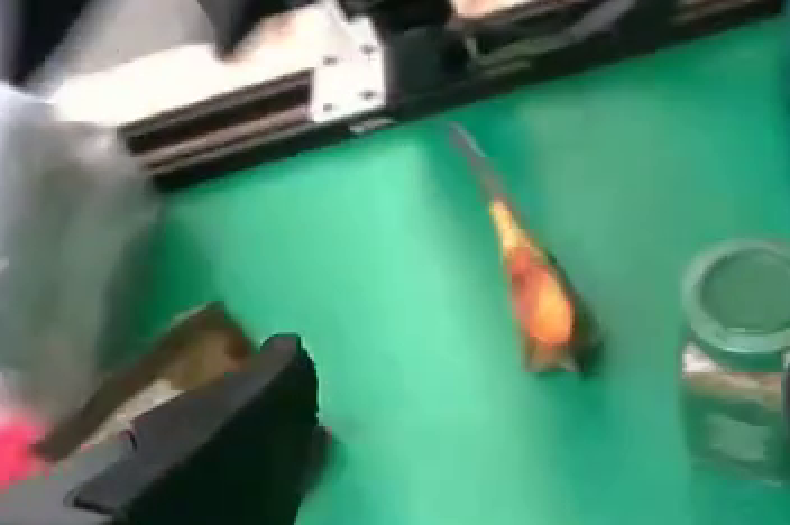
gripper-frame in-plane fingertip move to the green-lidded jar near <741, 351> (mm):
55 right, 32 down
